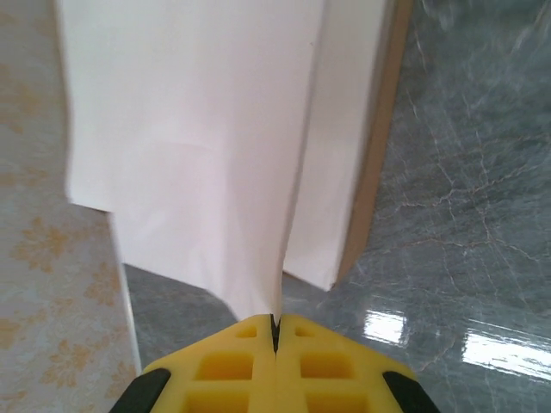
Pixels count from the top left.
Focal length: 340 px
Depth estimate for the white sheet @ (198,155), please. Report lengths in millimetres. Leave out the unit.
179

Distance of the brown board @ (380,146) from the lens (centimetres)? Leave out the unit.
18.1

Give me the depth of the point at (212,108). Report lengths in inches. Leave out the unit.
6.6

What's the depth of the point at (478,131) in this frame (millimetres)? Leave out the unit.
166

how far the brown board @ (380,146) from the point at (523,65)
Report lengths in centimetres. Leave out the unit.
7.0

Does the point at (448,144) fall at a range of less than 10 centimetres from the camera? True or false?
false

